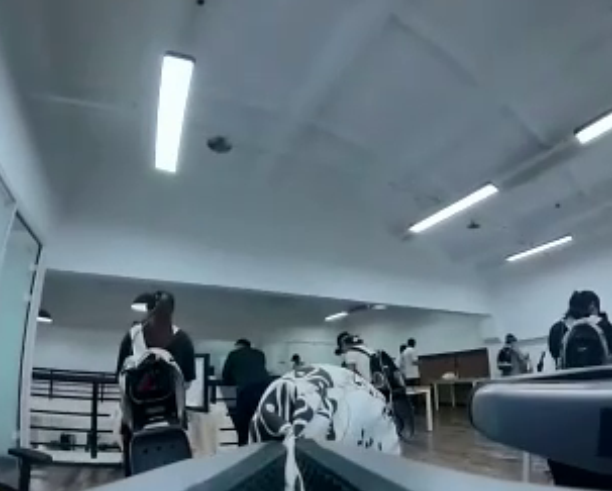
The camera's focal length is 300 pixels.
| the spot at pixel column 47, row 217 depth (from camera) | 2.7 meters |
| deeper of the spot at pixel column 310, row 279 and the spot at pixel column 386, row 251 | the spot at pixel column 386, row 251 |
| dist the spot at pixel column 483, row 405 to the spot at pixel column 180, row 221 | 4.0 meters |
